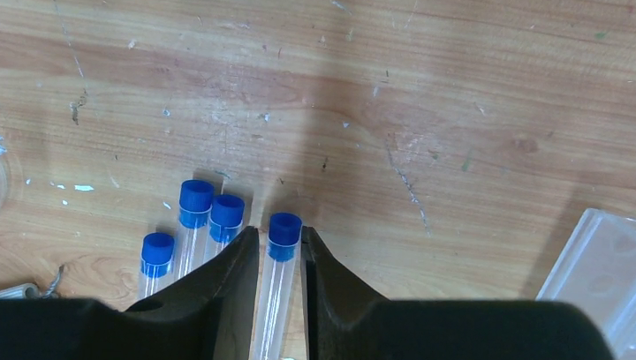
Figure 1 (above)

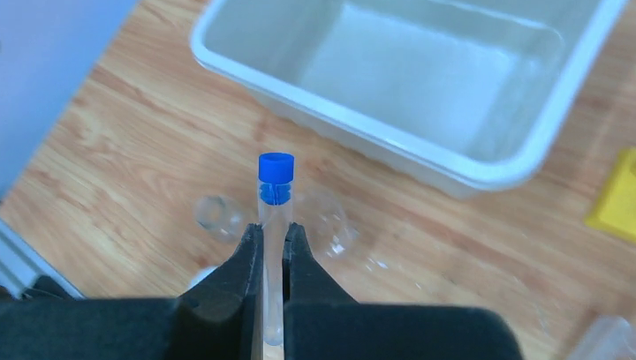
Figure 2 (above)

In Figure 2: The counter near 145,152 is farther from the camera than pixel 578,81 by 9.8 inches.
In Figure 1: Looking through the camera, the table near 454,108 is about 5.4 inches away.
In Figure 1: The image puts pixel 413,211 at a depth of 6.0 inches.
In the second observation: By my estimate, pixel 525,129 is 9.5 inches from the camera.
